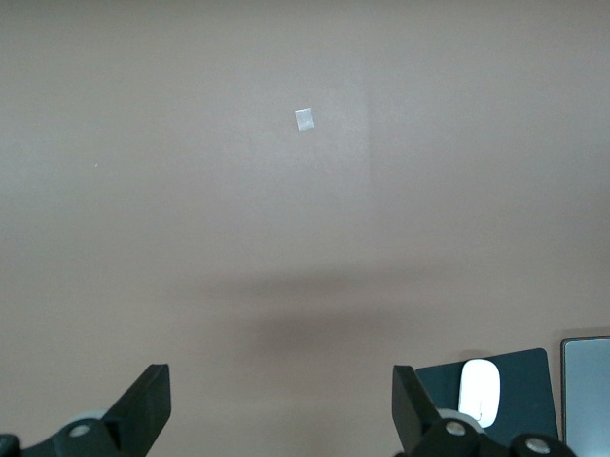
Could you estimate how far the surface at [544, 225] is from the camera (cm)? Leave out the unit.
54.8

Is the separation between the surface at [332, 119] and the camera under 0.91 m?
yes

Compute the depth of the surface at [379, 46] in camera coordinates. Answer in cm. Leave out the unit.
52.7

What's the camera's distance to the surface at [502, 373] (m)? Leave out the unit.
0.567

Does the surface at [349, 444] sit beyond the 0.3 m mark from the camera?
yes

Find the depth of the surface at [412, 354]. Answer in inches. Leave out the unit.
23.0

